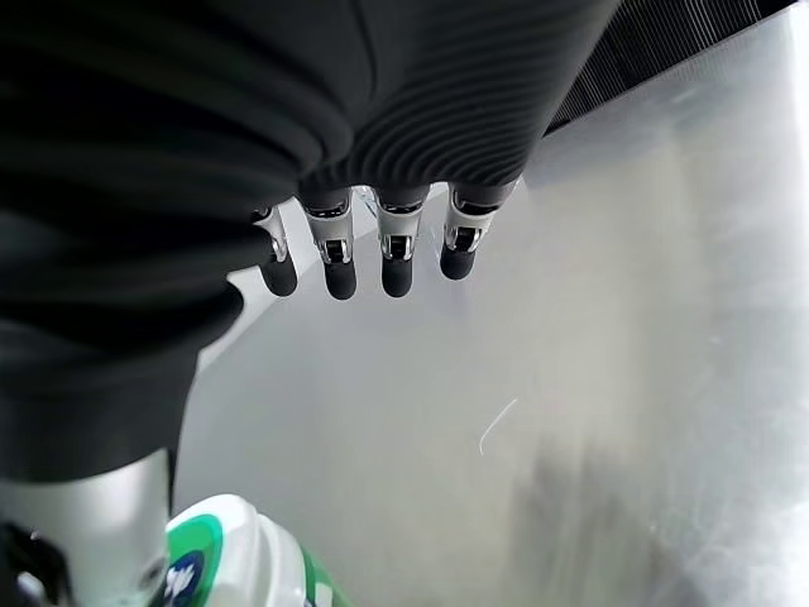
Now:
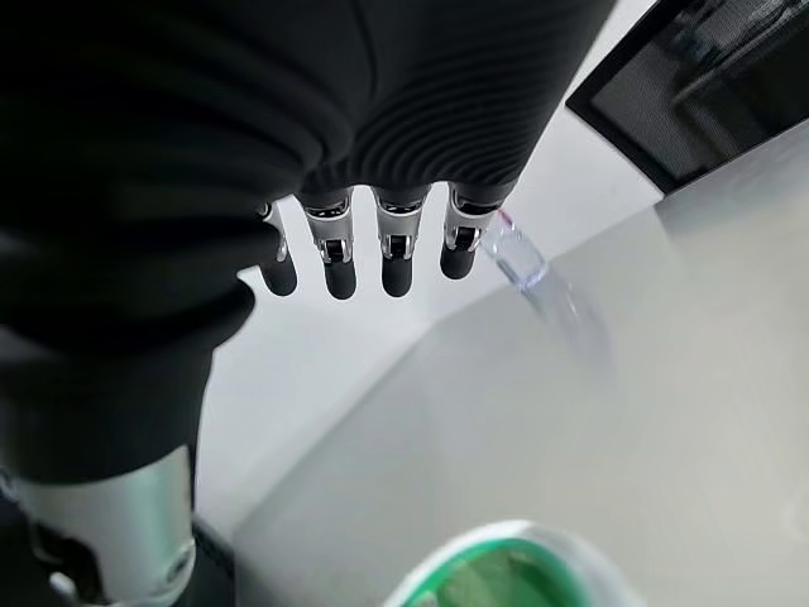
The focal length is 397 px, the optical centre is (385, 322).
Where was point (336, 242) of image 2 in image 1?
on the gripper
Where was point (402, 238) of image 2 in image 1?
on the gripper
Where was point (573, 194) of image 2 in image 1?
hidden
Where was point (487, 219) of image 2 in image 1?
on the gripper
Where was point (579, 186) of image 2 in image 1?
hidden
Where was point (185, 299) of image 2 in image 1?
on the gripper
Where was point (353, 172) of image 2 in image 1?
on the gripper
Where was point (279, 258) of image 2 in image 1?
on the gripper
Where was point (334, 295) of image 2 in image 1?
on the gripper
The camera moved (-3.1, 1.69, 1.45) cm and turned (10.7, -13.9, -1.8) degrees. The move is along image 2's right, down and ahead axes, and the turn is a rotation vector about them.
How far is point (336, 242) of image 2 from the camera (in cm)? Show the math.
In image 1: it moves with the camera, so can't triangulate
Depth by eye: about 16.2 cm
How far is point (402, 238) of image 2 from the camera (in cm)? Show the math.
In image 1: it moves with the camera, so can't triangulate
Depth by eye: about 16.2 cm
